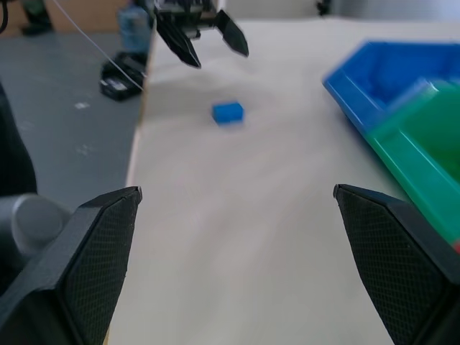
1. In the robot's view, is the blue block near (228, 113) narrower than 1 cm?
No.
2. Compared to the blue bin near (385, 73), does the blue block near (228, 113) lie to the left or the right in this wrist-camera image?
Left.
